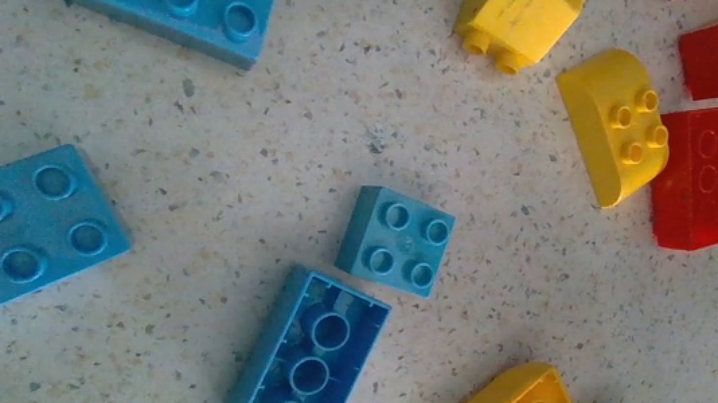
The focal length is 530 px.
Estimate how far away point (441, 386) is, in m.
0.221
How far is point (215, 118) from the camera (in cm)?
16.7
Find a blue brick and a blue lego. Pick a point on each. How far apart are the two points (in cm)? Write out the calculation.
Blue brick: at (288, 398), depth ≈ 17.1 cm
Blue lego: at (61, 227), depth ≈ 13.7 cm
Gap across the image ≈ 7.4 cm
Depth gap = 17.1 - 13.7 = 3.4 cm
Distance = sqrt(gap across the image^2 + depth gap^2) = sqrt(7.4^2 + 3.4^2) = 8.1 cm
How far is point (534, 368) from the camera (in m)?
0.219
